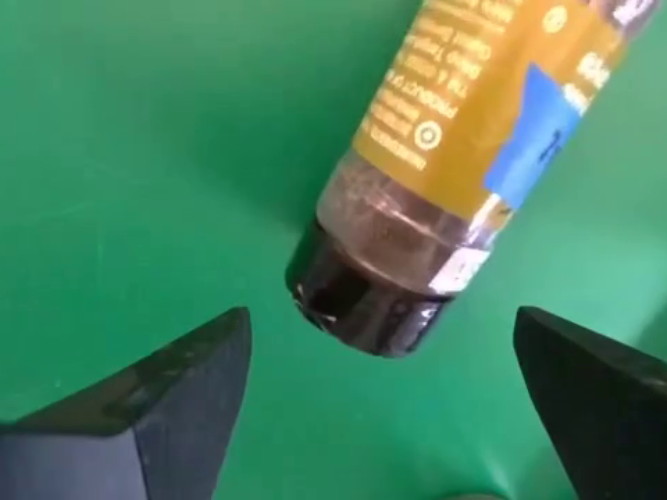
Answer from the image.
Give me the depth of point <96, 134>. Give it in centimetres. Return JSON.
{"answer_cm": 14.0}
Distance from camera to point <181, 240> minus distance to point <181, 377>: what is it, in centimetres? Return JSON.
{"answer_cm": 8.6}
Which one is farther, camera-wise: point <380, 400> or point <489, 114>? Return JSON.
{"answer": "point <380, 400>"}
